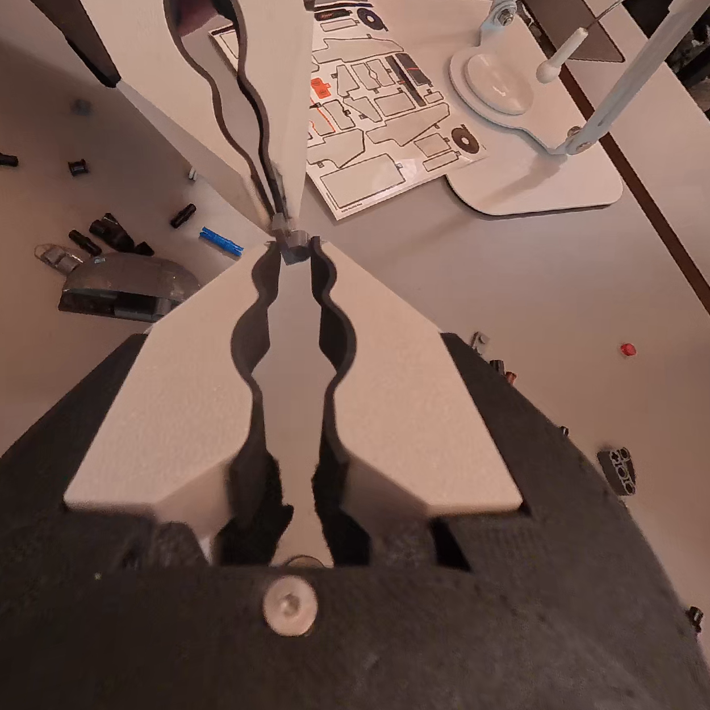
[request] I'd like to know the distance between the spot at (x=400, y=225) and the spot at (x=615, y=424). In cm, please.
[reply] Looks like 17.1 cm.
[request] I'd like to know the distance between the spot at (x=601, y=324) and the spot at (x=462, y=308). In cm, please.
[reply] Looks like 10.6 cm.
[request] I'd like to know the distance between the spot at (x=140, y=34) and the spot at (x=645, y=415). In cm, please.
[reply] Looks like 33.1 cm.
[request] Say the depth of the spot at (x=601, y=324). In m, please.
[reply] Approximately 0.324 m.
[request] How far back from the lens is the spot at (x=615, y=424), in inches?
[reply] The camera is 11.8 in from the spot at (x=615, y=424).
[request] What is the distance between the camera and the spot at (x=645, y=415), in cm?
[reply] Approximately 31.2 cm.
